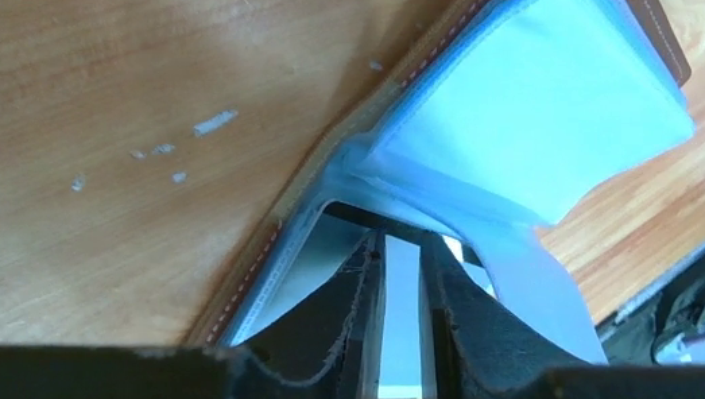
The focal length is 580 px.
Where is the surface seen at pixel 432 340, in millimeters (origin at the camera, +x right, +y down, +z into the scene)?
(12, 21, 87)

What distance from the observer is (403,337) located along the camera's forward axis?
0.166 m

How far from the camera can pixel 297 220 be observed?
0.134 metres

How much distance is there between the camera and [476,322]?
3.45 inches

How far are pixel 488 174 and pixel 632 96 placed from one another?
43 mm

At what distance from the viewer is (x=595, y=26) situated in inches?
4.84

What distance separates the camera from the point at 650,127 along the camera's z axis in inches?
6.16

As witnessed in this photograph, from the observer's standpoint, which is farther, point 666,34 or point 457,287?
point 666,34

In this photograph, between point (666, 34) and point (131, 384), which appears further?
point (666, 34)

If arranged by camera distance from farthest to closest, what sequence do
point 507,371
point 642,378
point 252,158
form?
point 252,158 > point 507,371 > point 642,378

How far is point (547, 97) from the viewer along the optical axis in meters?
0.138

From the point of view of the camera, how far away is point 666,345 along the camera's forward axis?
401mm

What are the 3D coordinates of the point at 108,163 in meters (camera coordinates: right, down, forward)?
(-0.044, -0.007, 0.110)

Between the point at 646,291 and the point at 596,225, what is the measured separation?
0.400 ft

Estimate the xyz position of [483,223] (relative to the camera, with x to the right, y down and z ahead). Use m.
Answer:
(0.037, 0.007, 0.160)

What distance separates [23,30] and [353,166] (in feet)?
0.217

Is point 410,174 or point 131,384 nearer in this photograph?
point 131,384

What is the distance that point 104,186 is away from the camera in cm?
11.2

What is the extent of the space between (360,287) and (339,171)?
3.6cm

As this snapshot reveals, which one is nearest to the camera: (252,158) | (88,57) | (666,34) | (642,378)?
(642,378)

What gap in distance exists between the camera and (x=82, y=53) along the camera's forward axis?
0.317 ft

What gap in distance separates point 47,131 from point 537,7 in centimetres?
9.4

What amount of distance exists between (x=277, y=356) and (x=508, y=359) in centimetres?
2.9
